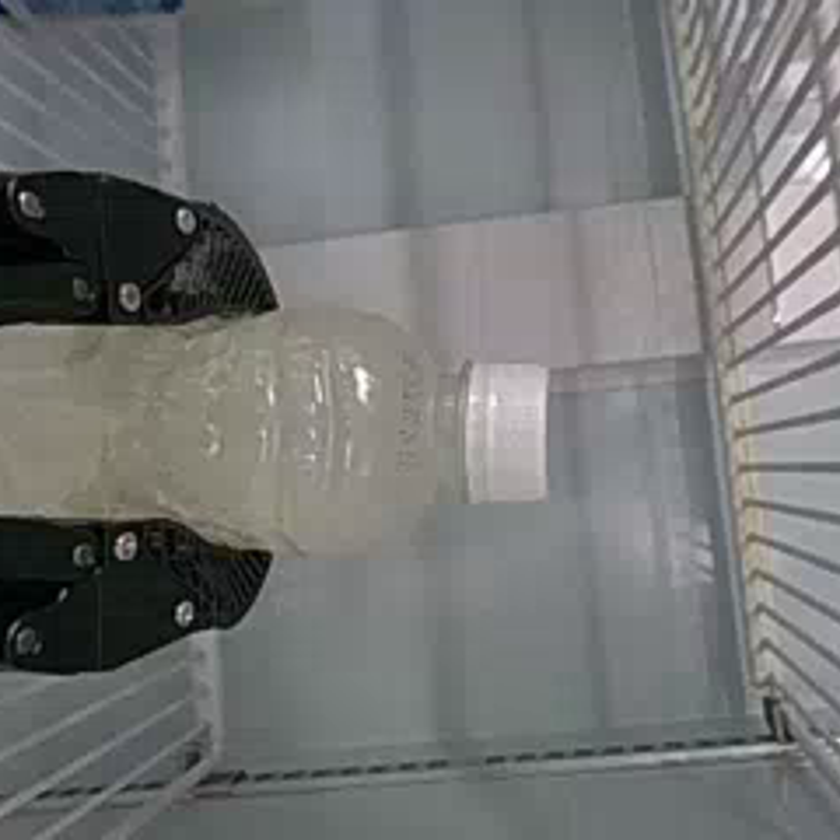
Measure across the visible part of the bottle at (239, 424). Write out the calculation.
Real size: about 4.3 cm
Edges: (239, 323), (239, 544)
Size in the image = 544 - 323 = 221 px
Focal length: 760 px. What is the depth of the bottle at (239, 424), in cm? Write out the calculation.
Depth = focal length * real size / size in the image = 760 * 4.3 / 221 = 14.8 cm
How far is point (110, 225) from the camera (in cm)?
13.0
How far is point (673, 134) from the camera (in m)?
0.415
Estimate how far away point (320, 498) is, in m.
0.144
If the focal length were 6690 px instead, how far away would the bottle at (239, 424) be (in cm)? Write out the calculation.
Depth = focal length * real size / size in the image = 6690 * 4.3 / 221 = 130.2 cm
